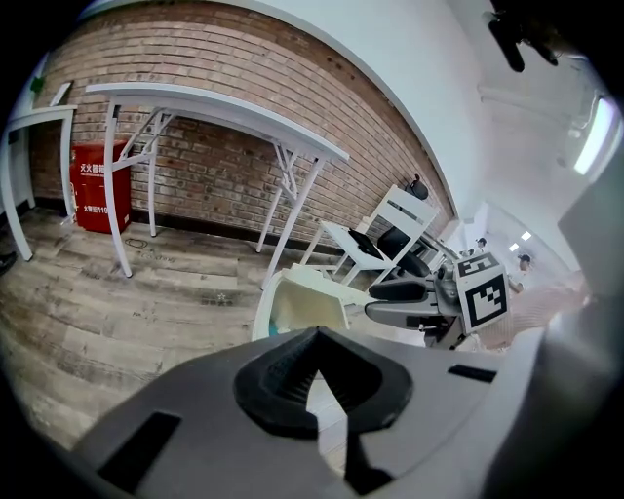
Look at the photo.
How far does the camera sit from point (392,201)? Tell me briefly.

Point (392,201) is at a depth of 89.0 centimeters.

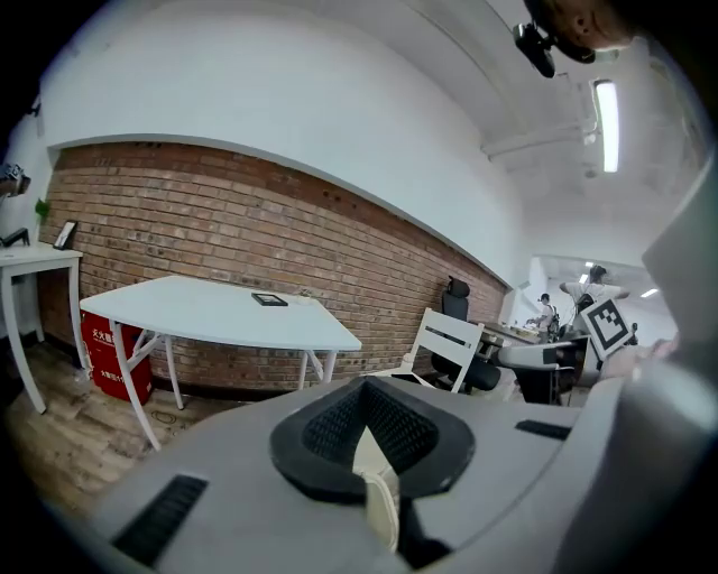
How far does the camera sit from point (444,268)? Tell me briefly.

Point (444,268) is at a depth of 146.7 centimeters.

